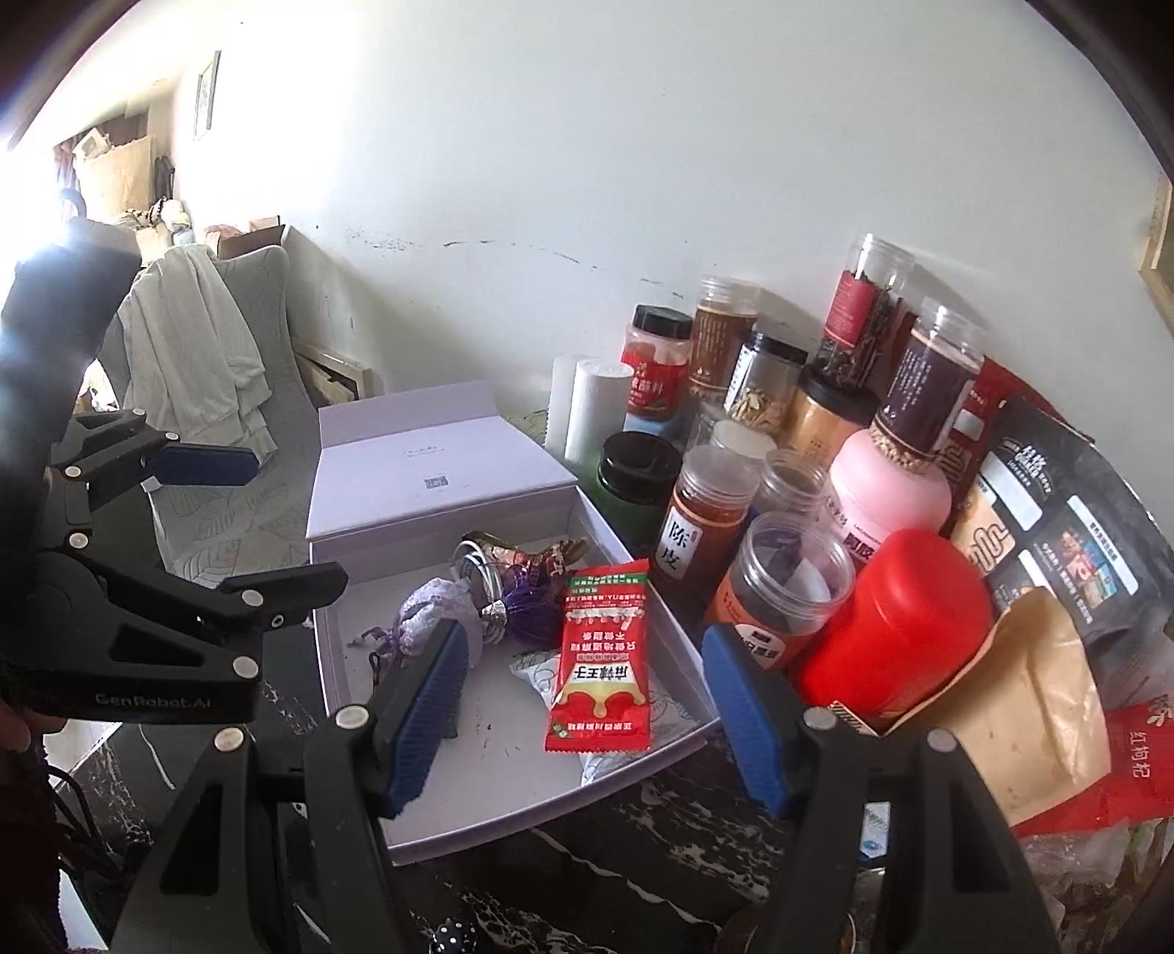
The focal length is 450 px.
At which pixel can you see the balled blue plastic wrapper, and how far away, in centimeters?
not in this picture
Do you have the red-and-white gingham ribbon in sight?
no
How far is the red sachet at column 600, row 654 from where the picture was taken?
~27.4 centimetres
